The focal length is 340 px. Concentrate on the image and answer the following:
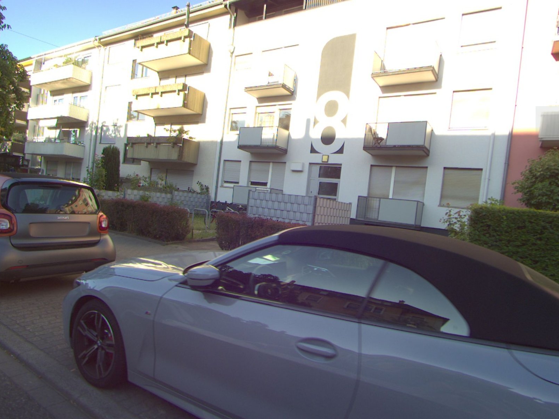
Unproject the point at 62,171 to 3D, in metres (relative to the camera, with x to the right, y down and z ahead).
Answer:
(-17.56, -2.98, 28.63)

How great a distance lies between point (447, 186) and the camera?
12.7 meters

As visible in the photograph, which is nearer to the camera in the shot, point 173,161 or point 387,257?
point 387,257

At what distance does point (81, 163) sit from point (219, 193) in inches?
573

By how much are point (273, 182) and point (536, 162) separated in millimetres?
10799

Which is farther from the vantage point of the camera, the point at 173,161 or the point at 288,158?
the point at 173,161

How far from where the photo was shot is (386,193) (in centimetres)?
1402

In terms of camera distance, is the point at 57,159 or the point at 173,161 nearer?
the point at 173,161

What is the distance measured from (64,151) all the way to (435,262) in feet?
96.5

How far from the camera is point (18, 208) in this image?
14.6 ft

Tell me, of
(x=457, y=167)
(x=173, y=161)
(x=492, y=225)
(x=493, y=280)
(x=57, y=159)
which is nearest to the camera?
(x=493, y=280)

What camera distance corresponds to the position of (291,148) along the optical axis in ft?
54.4

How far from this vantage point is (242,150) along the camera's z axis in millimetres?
17370

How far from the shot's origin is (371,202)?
47.0 feet

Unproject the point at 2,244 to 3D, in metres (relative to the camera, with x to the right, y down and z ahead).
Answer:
(-3.35, 0.42, 4.29)

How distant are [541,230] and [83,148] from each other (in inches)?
1146

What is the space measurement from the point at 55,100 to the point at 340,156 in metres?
27.2

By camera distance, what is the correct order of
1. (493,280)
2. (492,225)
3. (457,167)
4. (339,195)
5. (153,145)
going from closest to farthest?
(493,280) < (492,225) < (457,167) < (339,195) < (153,145)

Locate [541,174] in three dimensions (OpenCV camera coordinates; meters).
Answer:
(6.79, -0.89, 8.74)

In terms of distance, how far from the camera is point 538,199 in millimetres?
8866

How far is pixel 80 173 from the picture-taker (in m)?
27.1

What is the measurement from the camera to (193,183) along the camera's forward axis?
66.2 ft

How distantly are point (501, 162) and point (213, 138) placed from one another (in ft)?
45.9
